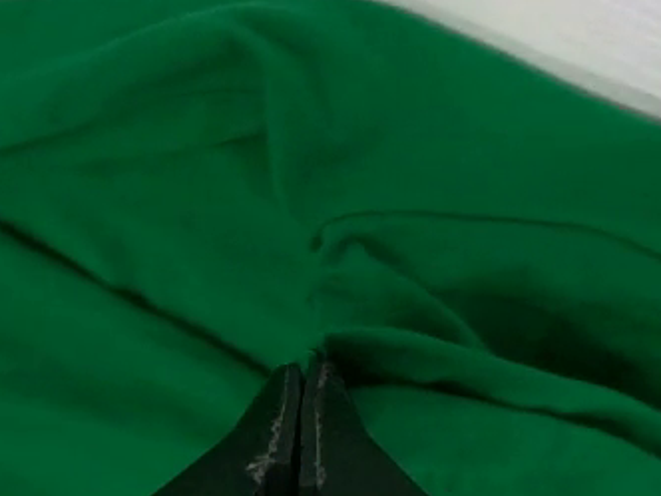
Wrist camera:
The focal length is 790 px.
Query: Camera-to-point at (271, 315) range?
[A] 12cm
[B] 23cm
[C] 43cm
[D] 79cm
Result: [B] 23cm
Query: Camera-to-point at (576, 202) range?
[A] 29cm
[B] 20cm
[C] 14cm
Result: [B] 20cm
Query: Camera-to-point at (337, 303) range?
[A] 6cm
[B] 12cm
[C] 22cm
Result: [C] 22cm
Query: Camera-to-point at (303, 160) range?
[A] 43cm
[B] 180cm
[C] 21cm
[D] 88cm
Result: [C] 21cm
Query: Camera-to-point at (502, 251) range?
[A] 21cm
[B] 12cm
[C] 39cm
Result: [A] 21cm
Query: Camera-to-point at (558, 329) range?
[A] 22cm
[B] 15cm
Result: [A] 22cm
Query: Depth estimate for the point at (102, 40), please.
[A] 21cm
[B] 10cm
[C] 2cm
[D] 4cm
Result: [A] 21cm
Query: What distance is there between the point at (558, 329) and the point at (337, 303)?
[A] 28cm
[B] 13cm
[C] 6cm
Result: [C] 6cm
